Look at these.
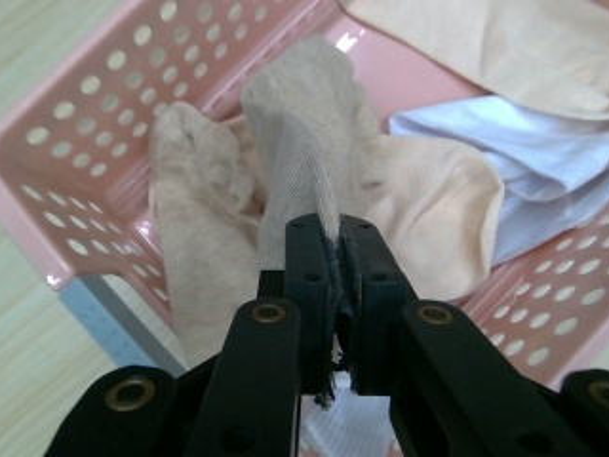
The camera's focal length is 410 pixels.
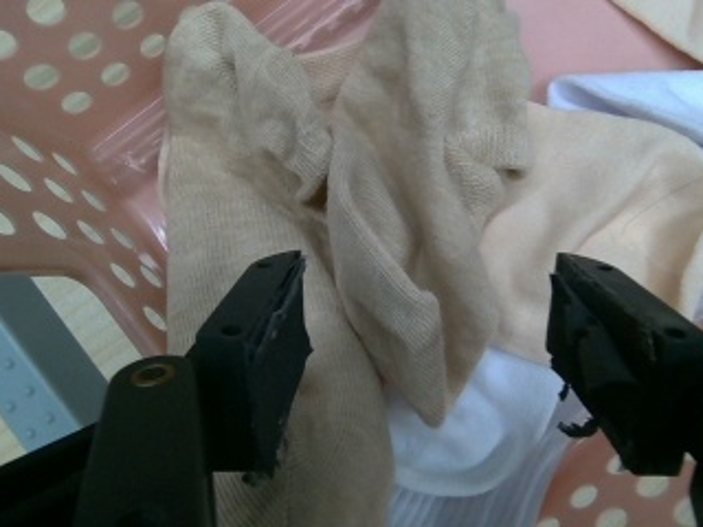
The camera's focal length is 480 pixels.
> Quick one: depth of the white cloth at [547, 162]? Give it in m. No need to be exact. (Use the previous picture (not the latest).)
Around 0.19 m.
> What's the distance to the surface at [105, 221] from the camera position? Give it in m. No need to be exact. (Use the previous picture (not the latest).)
That's 0.20 m.
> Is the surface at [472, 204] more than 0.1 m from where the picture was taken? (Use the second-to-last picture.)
yes
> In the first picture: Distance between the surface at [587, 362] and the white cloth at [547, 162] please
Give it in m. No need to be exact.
Looks like 0.09 m.
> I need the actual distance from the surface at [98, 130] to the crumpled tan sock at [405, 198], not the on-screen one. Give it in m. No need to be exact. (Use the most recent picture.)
I get 0.11 m.
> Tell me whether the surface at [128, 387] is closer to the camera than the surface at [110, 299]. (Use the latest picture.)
yes
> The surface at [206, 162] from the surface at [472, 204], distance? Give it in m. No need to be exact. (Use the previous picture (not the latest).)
Roughly 0.13 m.
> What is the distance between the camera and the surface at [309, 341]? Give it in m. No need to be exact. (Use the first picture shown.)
Estimated at 0.08 m.
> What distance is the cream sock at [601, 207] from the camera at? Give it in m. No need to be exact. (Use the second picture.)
Somewhere near 0.14 m.
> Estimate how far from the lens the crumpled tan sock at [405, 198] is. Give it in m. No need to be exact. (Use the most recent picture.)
About 0.13 m from the camera.
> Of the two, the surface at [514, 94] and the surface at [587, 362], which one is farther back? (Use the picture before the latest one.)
That's the surface at [514, 94].
